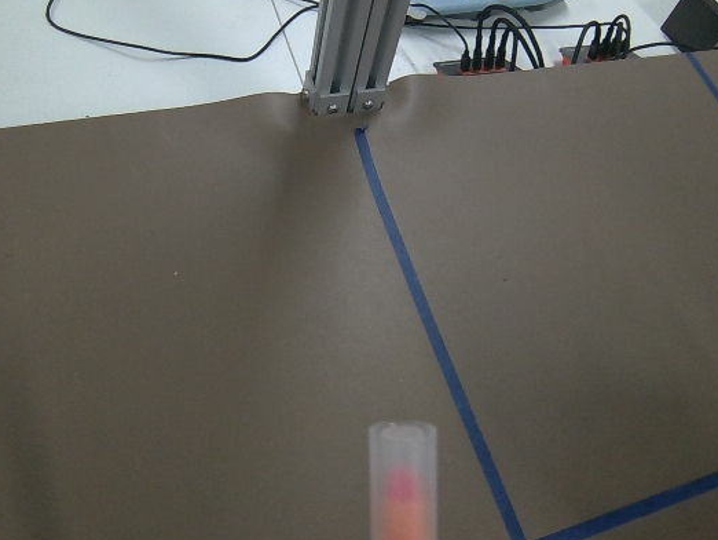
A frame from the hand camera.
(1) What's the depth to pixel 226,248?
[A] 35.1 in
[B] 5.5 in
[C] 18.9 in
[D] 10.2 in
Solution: C
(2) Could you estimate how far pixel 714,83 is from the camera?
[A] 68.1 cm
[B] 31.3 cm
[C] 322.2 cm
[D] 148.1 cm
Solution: A
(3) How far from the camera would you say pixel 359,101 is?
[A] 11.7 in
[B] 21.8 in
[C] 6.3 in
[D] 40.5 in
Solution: B
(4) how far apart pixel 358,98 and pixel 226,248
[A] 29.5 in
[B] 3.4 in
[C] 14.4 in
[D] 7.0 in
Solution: D
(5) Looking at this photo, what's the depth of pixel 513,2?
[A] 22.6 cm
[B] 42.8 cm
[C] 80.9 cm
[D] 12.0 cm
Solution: C
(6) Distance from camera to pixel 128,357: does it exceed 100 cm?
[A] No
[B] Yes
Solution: A
